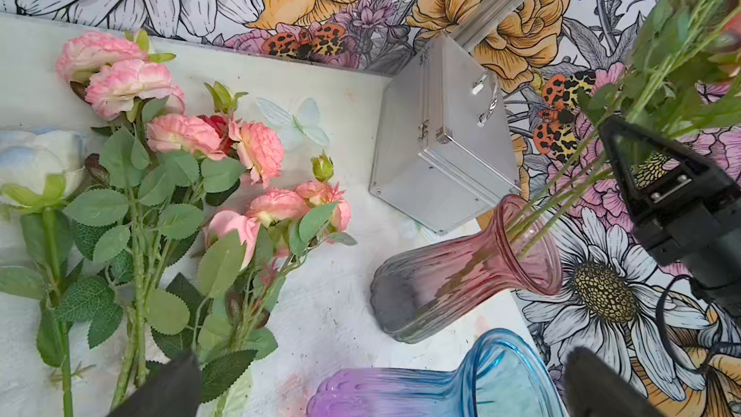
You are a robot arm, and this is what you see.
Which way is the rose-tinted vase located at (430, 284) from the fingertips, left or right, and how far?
It comes to 49 millimetres to the right.
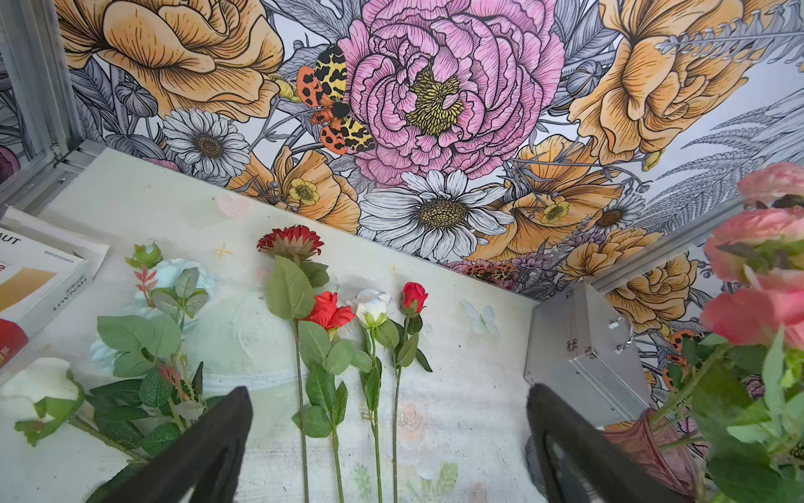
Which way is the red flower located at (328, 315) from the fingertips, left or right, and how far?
It comes to 98 millimetres to the left.
